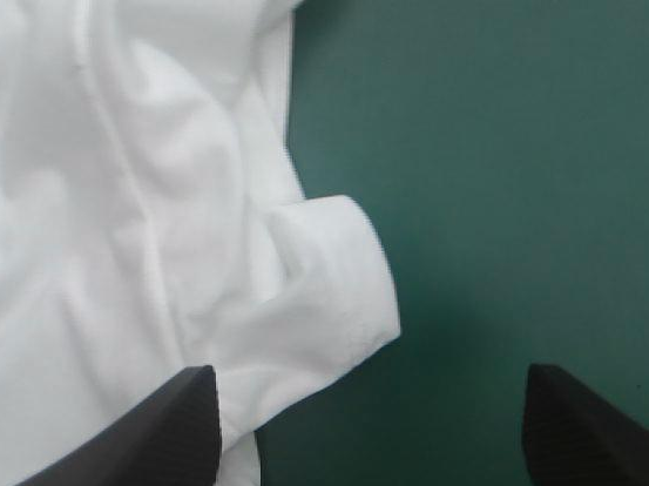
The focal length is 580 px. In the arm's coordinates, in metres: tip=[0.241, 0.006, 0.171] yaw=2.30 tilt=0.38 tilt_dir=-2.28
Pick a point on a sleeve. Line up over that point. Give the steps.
Sleeve: pixel (326, 282)
Going straight down, the gripper lands at: (375, 352)
Gap right in the picture ≈ -0.016 m
Gap up in the picture ≈ 0.024 m
Picture right, in the arm's axes = (cos(yaw), sin(yaw)) = (cos(2.30), sin(2.30)) = (-0.666, 0.746)
Picture up, in the arm's axes = (-sin(yaw), cos(yaw)) = (-0.746, -0.666)
Move = gap right × picture right + gap up × picture up = -0.016 × (-0.666, 0.746) + 0.024 × (-0.746, -0.666) = (-0.007, -0.028) m
New position = tip + move = (0.241, 0.006) + (-0.007, -0.028) = (0.234, -0.022) m
Length of the move = √((-0.007)² + (-0.028)²) = 0.029 m
Lined up before moving (within 0.02 m)? 0.029 ≥ 0.02, so no
